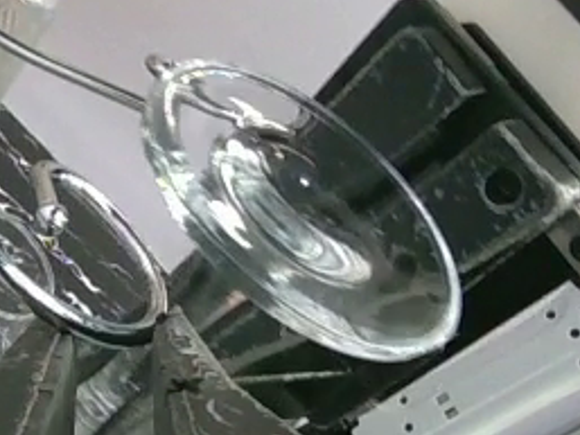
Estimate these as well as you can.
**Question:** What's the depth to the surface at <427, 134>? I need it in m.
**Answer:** 0.200 meters

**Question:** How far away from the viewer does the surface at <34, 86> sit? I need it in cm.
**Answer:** 86.4 centimeters

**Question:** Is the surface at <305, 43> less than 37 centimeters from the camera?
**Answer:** no

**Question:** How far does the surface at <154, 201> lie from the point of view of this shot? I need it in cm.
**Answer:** 90.4 centimeters

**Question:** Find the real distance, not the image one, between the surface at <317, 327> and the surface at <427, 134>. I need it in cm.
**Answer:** 6.8 centimeters

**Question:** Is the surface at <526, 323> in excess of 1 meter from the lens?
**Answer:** no

